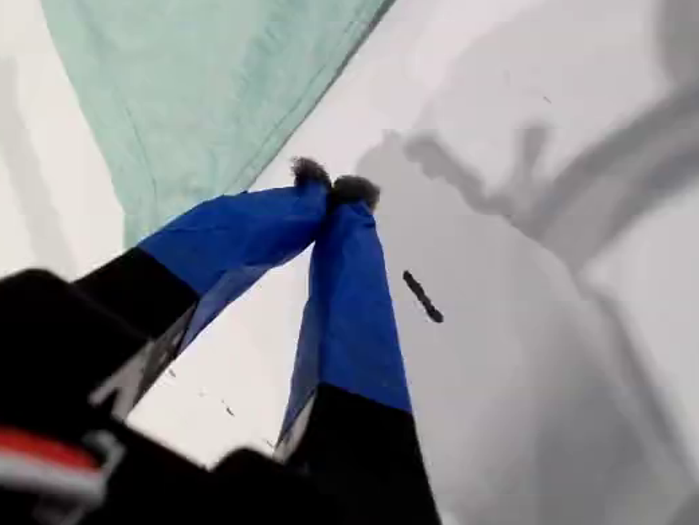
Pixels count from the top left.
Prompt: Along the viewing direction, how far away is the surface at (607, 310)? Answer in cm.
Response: The surface at (607, 310) sits about 15.7cm away.

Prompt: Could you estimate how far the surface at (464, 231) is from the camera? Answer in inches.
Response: Around 6.9in.

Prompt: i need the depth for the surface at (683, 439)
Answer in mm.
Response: 153mm or so.

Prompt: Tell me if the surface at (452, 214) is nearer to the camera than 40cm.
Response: yes

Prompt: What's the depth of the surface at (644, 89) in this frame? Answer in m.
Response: Approximately 0.143m.

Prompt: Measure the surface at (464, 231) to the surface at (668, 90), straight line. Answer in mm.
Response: Looks like 57mm.

